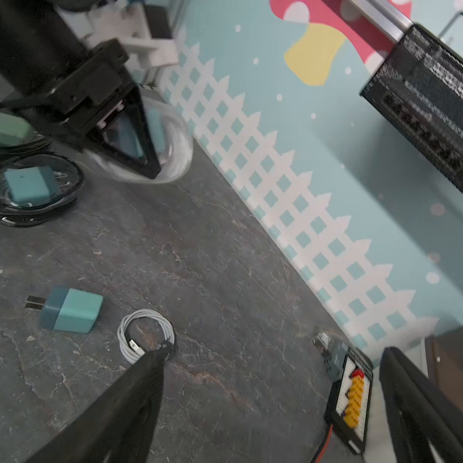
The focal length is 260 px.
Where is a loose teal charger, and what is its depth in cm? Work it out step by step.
Pixel: (72, 309)
Edge pixels: (25, 300), (97, 317)
Size in pixels = √((97 - 25)² + (317 - 300)²) = 74 px
Physical size ≈ 7.6 cm
Depth = focal length × physical size / size in pixels = 260 × 7.6 / 74 = 26.7 cm
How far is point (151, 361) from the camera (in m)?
0.089
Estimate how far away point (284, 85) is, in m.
0.559
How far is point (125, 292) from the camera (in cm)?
33.5
